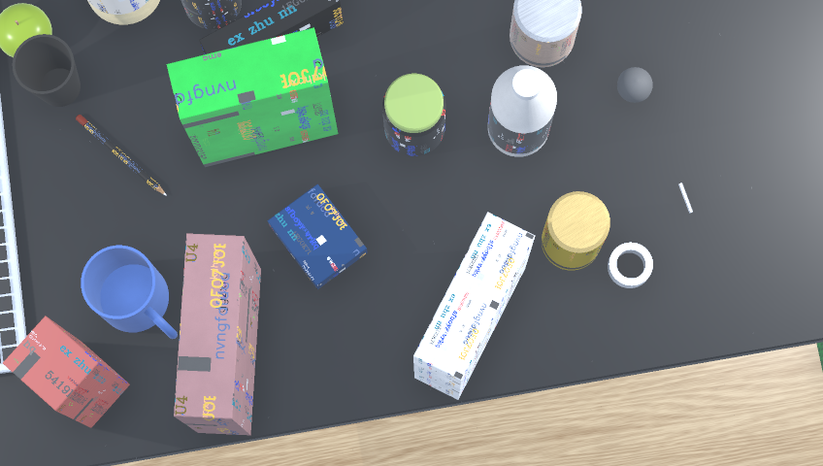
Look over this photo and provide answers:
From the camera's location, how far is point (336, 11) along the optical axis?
7.013ft

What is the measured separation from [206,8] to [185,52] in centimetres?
9.5

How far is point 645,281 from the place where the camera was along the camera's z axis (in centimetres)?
213.4

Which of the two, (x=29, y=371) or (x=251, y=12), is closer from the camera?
(x=29, y=371)

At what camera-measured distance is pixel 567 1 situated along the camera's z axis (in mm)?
2082

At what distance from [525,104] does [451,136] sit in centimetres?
18.1

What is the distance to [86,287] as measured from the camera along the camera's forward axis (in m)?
2.050

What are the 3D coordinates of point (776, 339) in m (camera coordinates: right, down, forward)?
(0.403, 0.117, 2.124)

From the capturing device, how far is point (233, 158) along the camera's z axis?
2158mm

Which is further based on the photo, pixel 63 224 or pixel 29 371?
pixel 63 224

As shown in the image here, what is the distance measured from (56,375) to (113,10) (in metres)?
0.451

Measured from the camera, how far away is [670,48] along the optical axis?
2185 mm

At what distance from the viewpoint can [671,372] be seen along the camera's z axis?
2.815 meters

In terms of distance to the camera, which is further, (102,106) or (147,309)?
(102,106)

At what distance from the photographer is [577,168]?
2161mm

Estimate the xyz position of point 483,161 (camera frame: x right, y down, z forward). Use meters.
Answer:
(0.081, -0.080, 2.163)

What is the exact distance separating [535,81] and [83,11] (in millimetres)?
555
